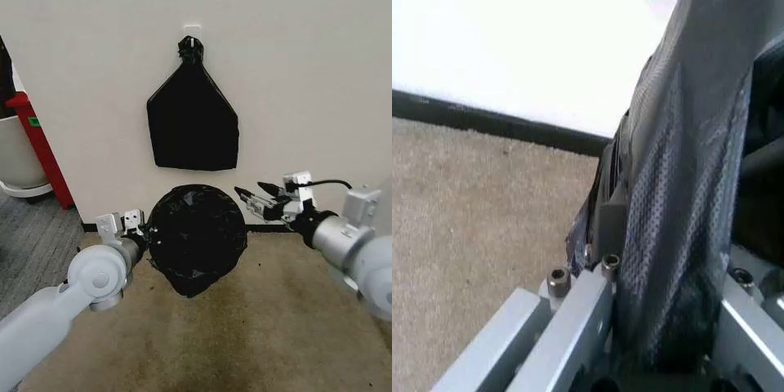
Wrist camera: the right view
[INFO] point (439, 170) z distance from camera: 53.2 centimeters
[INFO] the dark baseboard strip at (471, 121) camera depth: 56.5 centimeters
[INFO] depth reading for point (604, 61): 47.2 centimeters
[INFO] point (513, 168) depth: 57.4 centimeters
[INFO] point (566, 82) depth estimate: 50.5 centimeters
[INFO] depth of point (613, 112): 55.5 centimeters
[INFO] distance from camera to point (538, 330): 7.8 centimeters
